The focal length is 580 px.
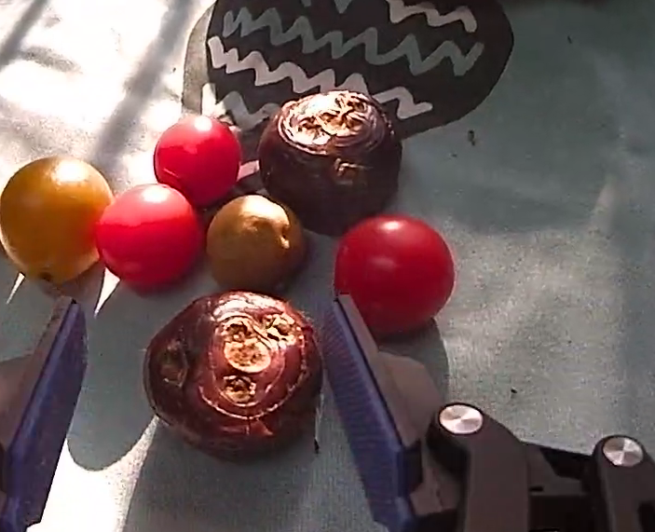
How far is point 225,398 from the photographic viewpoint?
12.7 centimetres

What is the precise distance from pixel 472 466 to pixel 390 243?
0.229 ft

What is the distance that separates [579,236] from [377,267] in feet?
0.22

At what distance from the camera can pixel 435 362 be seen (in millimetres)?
148

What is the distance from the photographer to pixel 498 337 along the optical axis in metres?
0.15

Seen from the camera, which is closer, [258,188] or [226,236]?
[226,236]

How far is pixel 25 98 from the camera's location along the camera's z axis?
0.774 ft

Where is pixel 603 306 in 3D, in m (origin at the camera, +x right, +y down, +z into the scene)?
(0.077, 0.014, 0.146)

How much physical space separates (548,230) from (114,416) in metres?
0.14

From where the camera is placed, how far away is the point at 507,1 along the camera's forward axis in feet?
0.71

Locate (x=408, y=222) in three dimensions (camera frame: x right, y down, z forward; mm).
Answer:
(21, -11, 145)

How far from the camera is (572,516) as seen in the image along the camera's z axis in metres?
0.08

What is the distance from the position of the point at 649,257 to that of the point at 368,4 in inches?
6.14

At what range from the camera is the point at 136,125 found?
0.21 m

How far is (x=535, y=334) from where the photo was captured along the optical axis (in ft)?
0.48

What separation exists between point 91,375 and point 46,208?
0.05 metres

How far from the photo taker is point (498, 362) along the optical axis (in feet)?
0.47

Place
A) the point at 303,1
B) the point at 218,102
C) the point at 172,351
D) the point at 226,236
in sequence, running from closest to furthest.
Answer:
the point at 172,351, the point at 226,236, the point at 218,102, the point at 303,1

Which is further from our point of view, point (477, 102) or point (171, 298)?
point (477, 102)

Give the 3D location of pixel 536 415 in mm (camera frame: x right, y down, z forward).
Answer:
(53, 38, 135)

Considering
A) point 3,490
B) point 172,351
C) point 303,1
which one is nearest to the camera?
point 3,490

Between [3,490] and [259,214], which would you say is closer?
[3,490]

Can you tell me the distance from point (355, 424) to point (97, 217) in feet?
0.34
